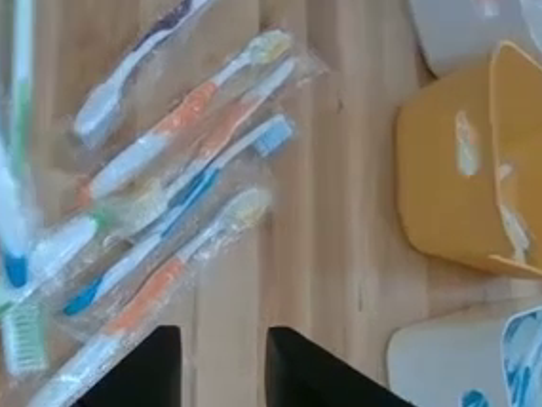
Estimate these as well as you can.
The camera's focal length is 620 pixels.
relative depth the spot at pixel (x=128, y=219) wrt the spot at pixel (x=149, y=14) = -1.9 inches
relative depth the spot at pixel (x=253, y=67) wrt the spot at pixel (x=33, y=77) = 4.0 inches
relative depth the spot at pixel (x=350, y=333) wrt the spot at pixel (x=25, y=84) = 5.7 inches
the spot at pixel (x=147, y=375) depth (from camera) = 3.2 inches
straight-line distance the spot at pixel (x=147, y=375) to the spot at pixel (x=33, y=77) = 8.8 inches
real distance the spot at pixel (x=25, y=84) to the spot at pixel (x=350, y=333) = 9.9 inches
